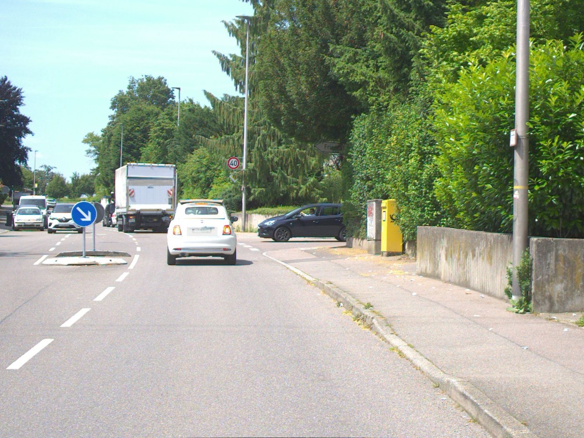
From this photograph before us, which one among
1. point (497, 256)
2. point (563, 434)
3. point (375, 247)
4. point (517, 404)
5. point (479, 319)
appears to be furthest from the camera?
point (375, 247)

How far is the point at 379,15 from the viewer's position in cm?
3073

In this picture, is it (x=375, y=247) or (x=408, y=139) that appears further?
(x=375, y=247)

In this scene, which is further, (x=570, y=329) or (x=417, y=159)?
(x=417, y=159)

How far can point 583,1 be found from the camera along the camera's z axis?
18882 millimetres

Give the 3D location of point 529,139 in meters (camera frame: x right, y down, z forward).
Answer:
(2.85, -0.95, 15.07)

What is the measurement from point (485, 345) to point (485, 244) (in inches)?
239

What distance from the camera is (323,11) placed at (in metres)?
33.0

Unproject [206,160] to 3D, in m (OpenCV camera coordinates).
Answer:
(-5.13, -3.49, 75.09)

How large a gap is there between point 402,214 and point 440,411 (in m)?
20.1

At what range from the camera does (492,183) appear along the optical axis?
55.2 ft

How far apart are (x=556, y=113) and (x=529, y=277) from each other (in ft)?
6.50

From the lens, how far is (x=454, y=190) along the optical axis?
21.8 meters

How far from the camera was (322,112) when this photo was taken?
32.8 m

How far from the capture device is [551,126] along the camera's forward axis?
606 inches

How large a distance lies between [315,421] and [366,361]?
314 centimetres

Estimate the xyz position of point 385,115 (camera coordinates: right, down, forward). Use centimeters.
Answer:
(218, -238, 2918)

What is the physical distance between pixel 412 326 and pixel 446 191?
8.75 meters

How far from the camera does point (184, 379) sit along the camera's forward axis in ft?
34.1

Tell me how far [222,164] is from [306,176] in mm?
12486

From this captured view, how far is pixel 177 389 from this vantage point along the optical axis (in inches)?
386

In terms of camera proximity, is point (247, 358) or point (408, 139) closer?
point (247, 358)

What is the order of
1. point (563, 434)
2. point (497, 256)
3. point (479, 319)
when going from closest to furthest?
point (563, 434), point (479, 319), point (497, 256)
